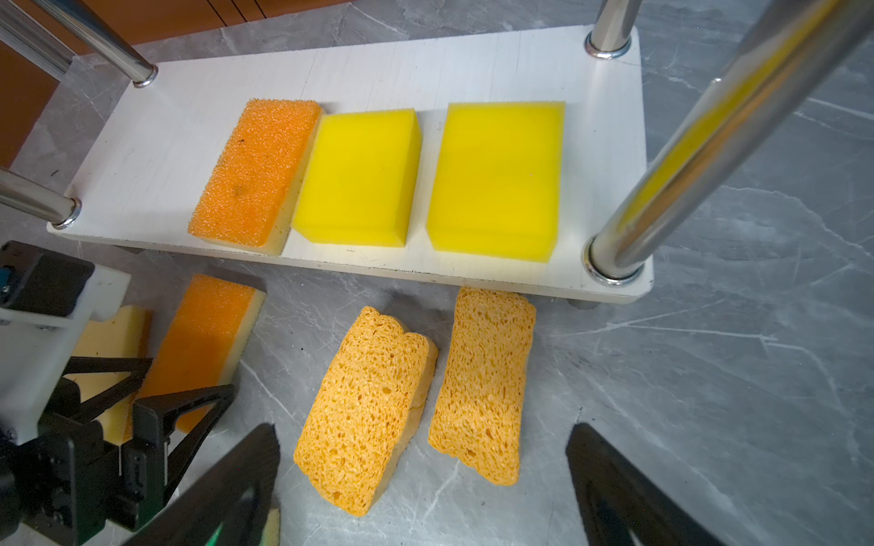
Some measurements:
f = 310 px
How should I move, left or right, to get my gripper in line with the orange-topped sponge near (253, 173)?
Left.
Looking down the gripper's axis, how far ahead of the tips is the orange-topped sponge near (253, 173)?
0.170 m.
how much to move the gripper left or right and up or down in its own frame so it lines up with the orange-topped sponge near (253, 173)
0.125 m left / 0.042 m up.
